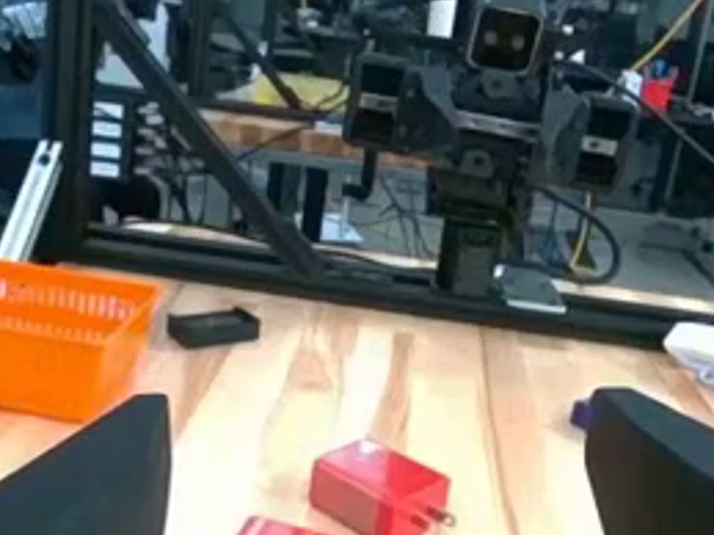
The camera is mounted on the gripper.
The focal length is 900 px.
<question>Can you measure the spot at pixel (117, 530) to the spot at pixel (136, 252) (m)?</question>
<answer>approx. 0.726 m</answer>
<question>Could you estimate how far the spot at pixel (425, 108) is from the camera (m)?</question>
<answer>approx. 0.595 m</answer>
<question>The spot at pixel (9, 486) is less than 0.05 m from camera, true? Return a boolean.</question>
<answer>false</answer>
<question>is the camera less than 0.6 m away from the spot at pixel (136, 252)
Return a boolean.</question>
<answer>false</answer>
